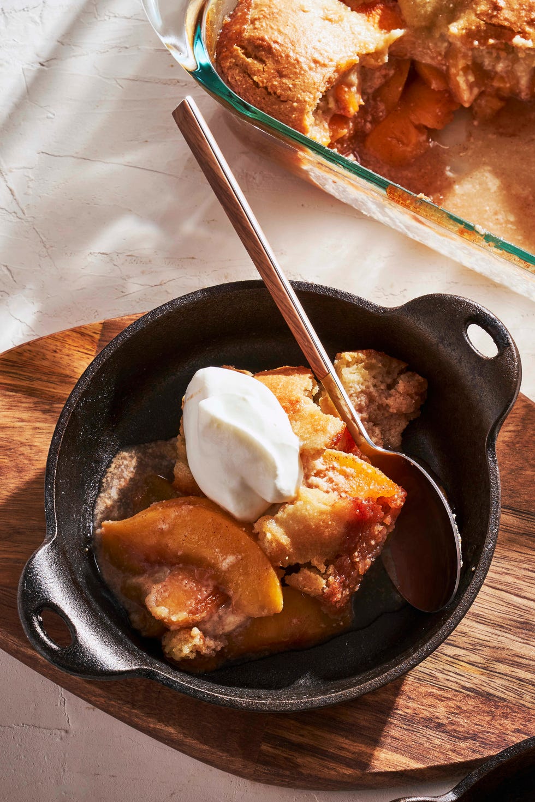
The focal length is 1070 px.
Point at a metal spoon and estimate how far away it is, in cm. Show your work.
Pixel: (426, 502)
Edges: (180, 105), (450, 598)
Size in pixels = sqrt((450 - 180)^2 + (598 - 105)^2) = 562 px
Real size: about 18.7 cm
Depth = focal length * real size / size in pixels = 1070 * 18.7 / 562 = 35.6 cm
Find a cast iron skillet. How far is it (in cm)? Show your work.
Pixel: (151, 413)
Edges: (18, 597), (516, 369)
Size in pixels = sqrt((516 - 18)^2 + (597 - 369)^2) = 548 px
Real size: about 18.6 cm
Depth = focal length * real size / size in pixels = 1070 * 18.6 / 548 = 36.3 cm
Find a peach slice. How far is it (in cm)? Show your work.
Pixel: (197, 550)
Edges: (105, 521), (279, 582)
Size in pixels = sqrt((279 - 105)^2 + (582 - 521)^2) = 184 px
Real size: about 5.9 cm
Depth = focal length * real size / size in pixels = 1070 * 5.9 / 184 = 34.3 cm
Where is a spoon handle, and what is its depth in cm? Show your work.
Pixel: (264, 260)
Edges: (180, 104), (368, 451)
Size in pixels = sqrt((368 - 180)^2 + (451 - 104)^2) = 395 px
Real size: about 13.2 cm
Depth = focal length * real size / size in pixels = 1070 * 13.2 / 395 = 35.8 cm
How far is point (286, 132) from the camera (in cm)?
38.2
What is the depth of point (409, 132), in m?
0.406
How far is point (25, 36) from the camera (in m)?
0.454
